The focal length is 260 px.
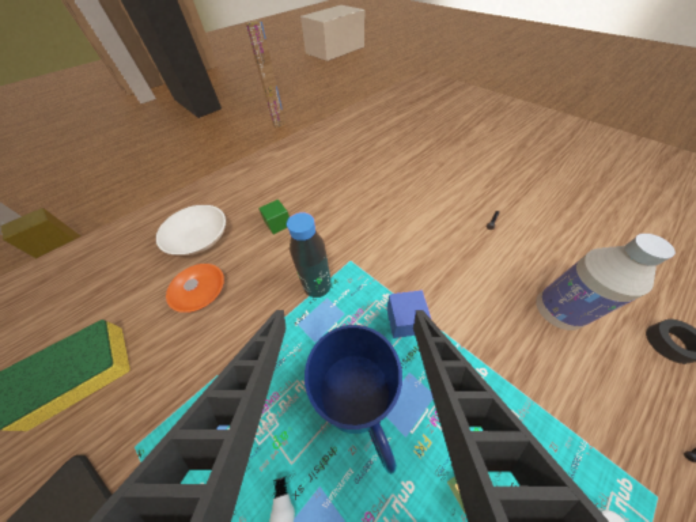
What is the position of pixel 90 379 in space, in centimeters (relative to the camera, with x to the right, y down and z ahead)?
(-30.5, 14.1, 30.6)

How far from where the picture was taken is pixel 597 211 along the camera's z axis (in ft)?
1.534

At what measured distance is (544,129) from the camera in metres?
0.630

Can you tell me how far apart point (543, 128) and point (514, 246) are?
0.417 metres

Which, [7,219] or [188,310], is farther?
[7,219]

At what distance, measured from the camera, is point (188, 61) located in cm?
178.0

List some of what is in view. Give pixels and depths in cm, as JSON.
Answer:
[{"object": "bulb", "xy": [282, 503], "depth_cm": 24.2}, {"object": "bowl", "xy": [197, 295], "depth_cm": 39.3}, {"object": "block", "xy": [404, 311], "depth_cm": 32.1}, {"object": "bottle", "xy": [309, 256], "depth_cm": 30.4}, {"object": "mug", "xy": [355, 384], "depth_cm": 31.2}]

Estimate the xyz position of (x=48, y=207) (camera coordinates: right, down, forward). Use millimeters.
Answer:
(-1707, -306, 1469)

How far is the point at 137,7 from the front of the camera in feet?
5.128

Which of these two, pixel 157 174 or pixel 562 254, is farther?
pixel 157 174

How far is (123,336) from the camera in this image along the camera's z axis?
0.361 m

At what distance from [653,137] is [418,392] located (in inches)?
97.09

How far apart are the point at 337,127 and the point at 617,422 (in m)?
0.732

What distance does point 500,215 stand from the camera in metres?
0.471

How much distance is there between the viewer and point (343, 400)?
30.3cm

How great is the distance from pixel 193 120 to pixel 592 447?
2.605 m

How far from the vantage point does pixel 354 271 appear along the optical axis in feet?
1.350

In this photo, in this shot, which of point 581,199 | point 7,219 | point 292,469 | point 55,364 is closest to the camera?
point 292,469
